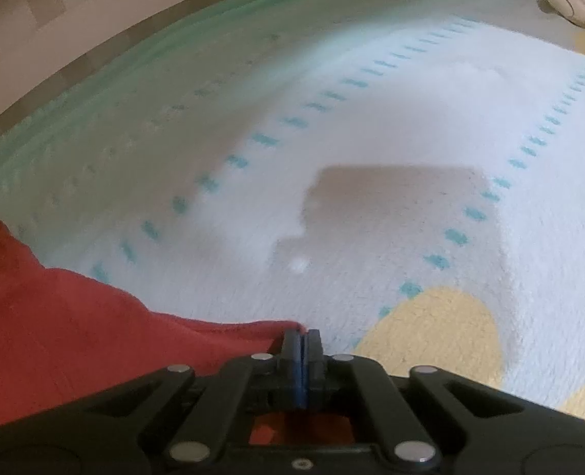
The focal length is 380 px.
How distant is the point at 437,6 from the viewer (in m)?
0.417

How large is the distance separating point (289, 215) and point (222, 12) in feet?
1.615

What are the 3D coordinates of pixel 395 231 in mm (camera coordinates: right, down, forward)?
(54, -4, 198)

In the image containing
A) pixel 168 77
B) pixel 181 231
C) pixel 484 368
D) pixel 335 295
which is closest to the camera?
pixel 484 368

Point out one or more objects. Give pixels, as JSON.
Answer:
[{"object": "red pants", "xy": [19, 317]}]

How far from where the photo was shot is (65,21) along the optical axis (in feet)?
1.309

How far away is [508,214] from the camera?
18.7 centimetres

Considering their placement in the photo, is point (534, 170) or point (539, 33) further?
point (539, 33)

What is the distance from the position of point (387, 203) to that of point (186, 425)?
0.175 meters

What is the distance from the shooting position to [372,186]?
22.4 cm

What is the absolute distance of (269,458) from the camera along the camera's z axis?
5.4cm

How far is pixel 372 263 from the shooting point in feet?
0.619

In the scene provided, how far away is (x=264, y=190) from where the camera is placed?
0.243m

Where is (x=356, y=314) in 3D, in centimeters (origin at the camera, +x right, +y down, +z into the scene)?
(2.9, 3.5, 17.3)

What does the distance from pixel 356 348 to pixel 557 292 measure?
101 mm

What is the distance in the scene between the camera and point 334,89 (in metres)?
0.310

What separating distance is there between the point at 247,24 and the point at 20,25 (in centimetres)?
32.8

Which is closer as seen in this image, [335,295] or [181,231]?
[335,295]
